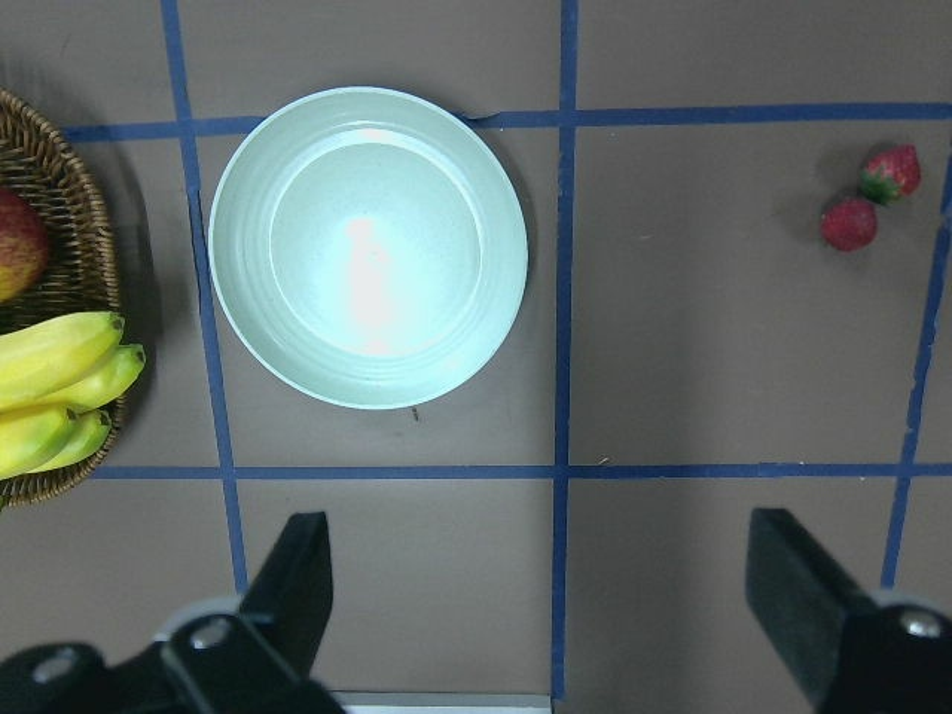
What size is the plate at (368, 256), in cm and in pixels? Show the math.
Real span ~ 19.6 cm
Edges: (368, 88), (368, 408)
Span in pixels = 408 - 88 = 320 px
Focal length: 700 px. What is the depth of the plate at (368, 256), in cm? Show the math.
Depth = focal length * real span / span in pixels = 700 * 19.6 / 320 = 42.9 cm
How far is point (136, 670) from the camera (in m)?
0.10
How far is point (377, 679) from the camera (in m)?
0.54
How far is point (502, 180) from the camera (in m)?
0.42
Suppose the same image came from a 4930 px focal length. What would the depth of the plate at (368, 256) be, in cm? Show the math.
Depth = focal length * real span / span in pixels = 4930 * 19.6 / 320 = 302.0 cm
